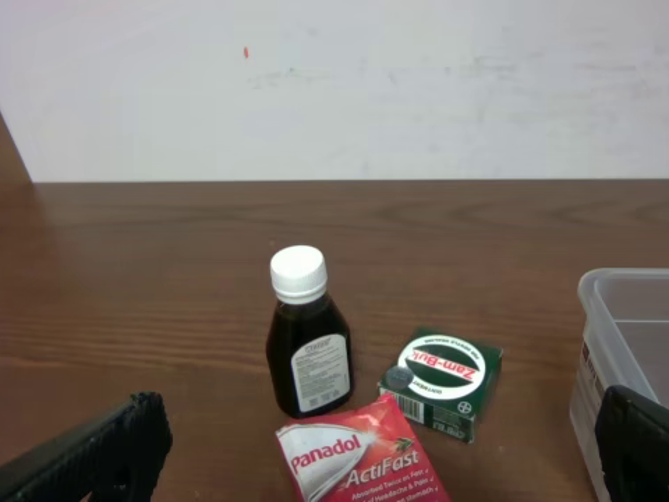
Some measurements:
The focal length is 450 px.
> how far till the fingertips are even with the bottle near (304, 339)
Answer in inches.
5.4 in
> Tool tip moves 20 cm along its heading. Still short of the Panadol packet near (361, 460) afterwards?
No
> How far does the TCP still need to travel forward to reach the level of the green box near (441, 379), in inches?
5.8 in
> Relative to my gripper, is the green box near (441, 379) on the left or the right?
Right
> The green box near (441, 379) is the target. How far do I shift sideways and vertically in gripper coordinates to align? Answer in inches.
Right: 1.7 in; down: 4.8 in
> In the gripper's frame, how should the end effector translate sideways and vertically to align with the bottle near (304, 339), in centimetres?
Left: 3.8 cm; down: 8.4 cm
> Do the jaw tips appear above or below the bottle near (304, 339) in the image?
Below
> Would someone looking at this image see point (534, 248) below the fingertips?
No
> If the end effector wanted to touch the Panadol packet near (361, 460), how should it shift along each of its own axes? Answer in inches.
Left: 0.2 in; down: 4.8 in; forward: 3.4 in
